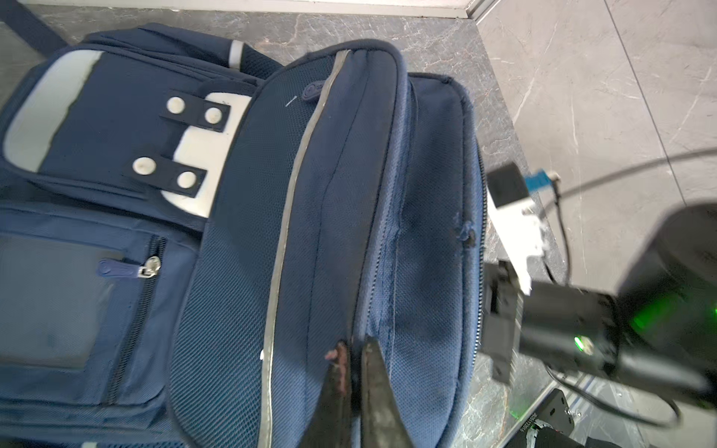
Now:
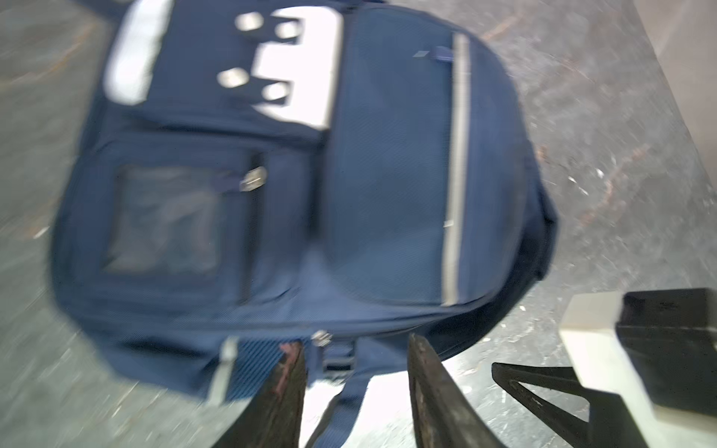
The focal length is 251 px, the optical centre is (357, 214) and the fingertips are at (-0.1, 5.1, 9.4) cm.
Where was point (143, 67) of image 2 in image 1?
[44, 134]
